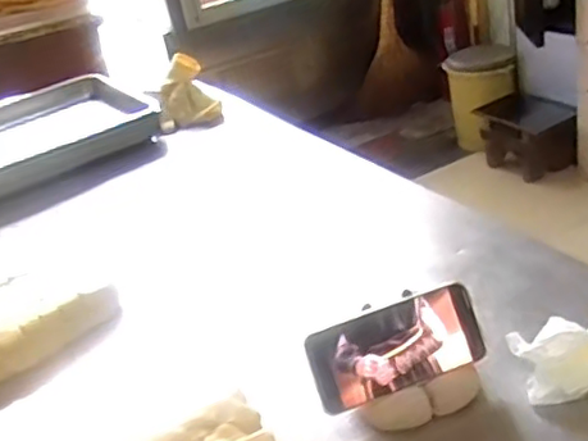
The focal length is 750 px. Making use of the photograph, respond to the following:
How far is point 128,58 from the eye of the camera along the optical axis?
107.39 inches

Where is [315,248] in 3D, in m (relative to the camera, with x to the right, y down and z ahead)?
(0.028, 0.035, 0.963)

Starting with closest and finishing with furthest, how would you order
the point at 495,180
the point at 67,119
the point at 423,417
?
the point at 423,417 → the point at 67,119 → the point at 495,180

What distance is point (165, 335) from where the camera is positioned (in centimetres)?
88.1

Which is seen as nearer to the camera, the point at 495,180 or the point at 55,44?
the point at 55,44

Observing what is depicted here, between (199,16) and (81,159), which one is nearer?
(81,159)

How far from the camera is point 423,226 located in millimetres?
944

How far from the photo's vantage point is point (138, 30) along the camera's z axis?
8.913 feet

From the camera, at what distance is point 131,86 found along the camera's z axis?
2.755m

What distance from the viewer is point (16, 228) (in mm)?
1201

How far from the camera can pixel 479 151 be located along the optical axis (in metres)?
2.732

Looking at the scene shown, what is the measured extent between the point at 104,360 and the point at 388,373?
362 mm

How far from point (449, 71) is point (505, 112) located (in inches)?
10.24

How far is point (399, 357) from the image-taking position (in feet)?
2.128

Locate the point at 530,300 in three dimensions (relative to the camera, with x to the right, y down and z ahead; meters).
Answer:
(0.246, 0.083, 0.769)

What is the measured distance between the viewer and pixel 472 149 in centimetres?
277.4

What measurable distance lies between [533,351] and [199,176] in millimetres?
755

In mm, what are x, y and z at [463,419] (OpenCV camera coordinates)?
(146, 172, 640)

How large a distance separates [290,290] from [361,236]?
0.126m

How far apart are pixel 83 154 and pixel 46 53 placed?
0.723 meters

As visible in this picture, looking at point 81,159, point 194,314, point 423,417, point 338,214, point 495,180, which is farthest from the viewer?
point 495,180

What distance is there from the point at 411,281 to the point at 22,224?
0.662 meters

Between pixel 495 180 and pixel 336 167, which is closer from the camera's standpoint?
pixel 336 167
